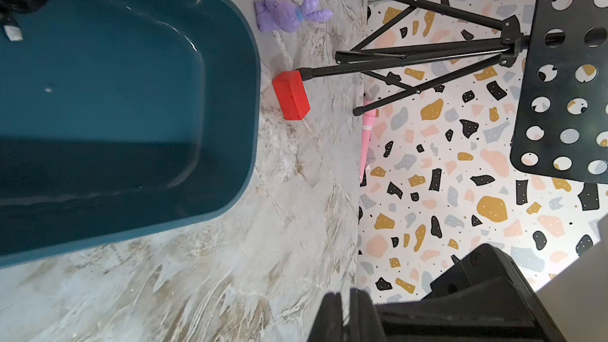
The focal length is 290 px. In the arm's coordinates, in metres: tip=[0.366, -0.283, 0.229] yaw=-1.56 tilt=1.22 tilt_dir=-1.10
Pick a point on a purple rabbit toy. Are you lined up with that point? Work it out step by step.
Purple rabbit toy: at (281, 15)
Going straight down, the gripper lands at: (86, 243)
Offset right in the picture ≈ 0.197 m
Offset up in the picture ≈ 0.176 m
Picture right, in the arm's axes = (cos(yaw), sin(yaw)) = (cos(-1.56), sin(-1.56)) = (0.011, -1.000)
Picture up, in the arm's axes = (-sin(yaw), cos(yaw)) = (1.000, 0.011)
Move = offset right × picture right + offset up × picture up = 0.197 × (0.011, -1.000) + 0.176 × (1.000, 0.011) = (0.178, -0.195) m
Target = tip + move = (0.366, -0.283) + (0.178, -0.195) = (0.544, -0.478) m
Distance to move = √(0.178² + (-0.195)²) = 0.264 m
Lined up (within 0.02 m)? 0.264 ≥ 0.02, so no
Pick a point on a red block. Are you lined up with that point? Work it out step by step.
Red block: at (290, 91)
Going straight down, the gripper lands at: (86, 243)
Offset right in the picture ≈ 0.237 m
Offset up in the picture ≈ 0.100 m
Picture right, in the arm's axes = (cos(yaw), sin(yaw)) = (cos(-1.56), sin(-1.56)) = (0.011, -1.000)
Picture up, in the arm's axes = (-sin(yaw), cos(yaw)) = (1.000, 0.011)
Move = offset right × picture right + offset up × picture up = 0.237 × (0.011, -1.000) + 0.100 × (1.000, 0.011) = (0.103, -0.236) m
Target = tip + move = (0.366, -0.283) + (0.103, -0.236) = (0.469, -0.519) m
Distance to move = √(0.103² + (-0.236)²) = 0.257 m
Lined up (within 0.02 m)? 0.257 ≥ 0.02, so no
